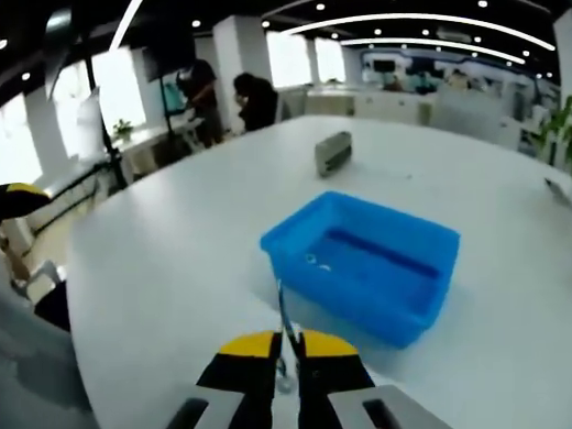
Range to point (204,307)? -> Looks like 0.22 metres.
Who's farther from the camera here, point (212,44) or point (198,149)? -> It's point (212,44).
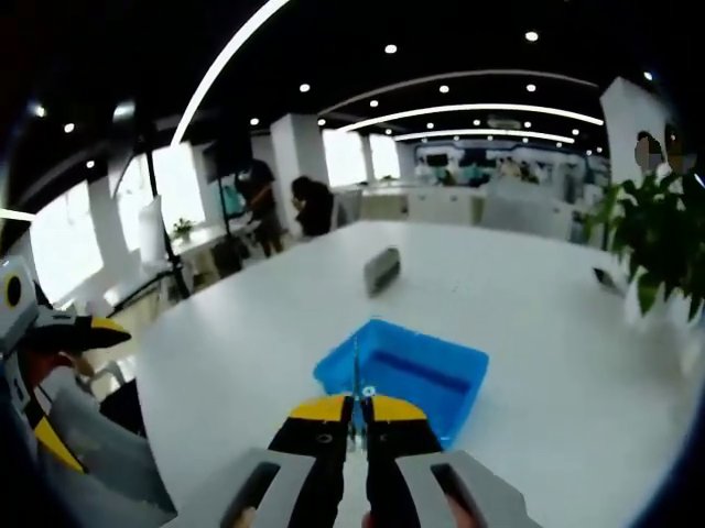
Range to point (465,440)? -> Looks like 0.18 metres.
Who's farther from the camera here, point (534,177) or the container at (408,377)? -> It's point (534,177).
